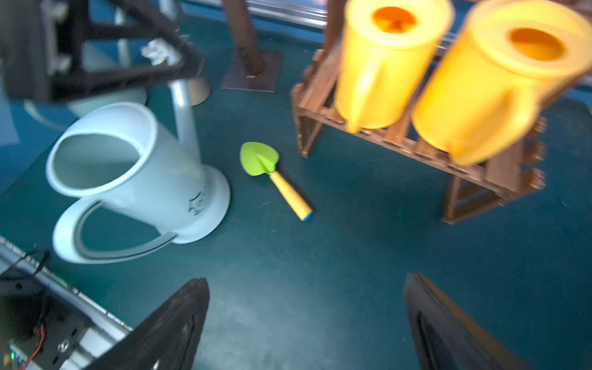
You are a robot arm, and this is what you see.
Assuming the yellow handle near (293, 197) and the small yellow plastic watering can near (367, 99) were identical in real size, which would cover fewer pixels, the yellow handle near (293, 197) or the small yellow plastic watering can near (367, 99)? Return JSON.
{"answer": "the yellow handle"}

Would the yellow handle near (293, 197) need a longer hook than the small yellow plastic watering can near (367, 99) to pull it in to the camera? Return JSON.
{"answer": "yes"}

